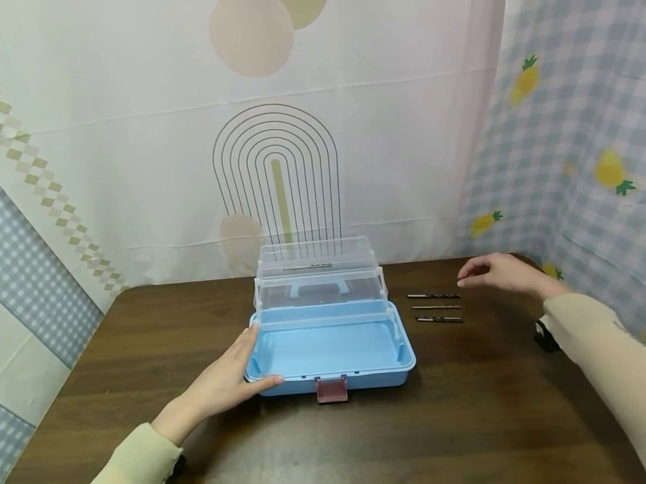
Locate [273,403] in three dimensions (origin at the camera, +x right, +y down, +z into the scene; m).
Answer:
(-0.081, 0.294, 0.523)

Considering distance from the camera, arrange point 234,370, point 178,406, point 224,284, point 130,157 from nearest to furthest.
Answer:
point 178,406 → point 234,370 → point 130,157 → point 224,284

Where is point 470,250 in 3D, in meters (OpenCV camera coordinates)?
(0.352, 0.022, 0.795)

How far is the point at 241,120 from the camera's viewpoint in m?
0.568

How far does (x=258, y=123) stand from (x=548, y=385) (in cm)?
68.3

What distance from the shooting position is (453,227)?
2.456 ft

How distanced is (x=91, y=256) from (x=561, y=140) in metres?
0.993

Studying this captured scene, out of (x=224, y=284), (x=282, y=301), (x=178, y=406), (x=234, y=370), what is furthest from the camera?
(x=224, y=284)

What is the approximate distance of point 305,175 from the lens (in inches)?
25.49

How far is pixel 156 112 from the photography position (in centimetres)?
53.3

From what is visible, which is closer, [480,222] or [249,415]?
[249,415]

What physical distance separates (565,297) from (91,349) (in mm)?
820

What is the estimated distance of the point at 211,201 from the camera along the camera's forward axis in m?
0.655

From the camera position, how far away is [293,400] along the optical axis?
52.6cm

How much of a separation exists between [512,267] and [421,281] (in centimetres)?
24.0

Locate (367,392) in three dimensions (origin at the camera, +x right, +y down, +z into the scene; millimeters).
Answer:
(72, 273, 531)

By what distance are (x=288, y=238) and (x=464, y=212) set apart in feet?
1.287

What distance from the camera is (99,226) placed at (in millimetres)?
646

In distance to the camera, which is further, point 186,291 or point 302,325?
point 186,291

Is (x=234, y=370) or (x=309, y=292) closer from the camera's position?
(x=234, y=370)

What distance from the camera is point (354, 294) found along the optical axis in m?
0.728

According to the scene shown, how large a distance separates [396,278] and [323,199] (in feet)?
0.907

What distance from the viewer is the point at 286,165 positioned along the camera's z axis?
63.2 cm
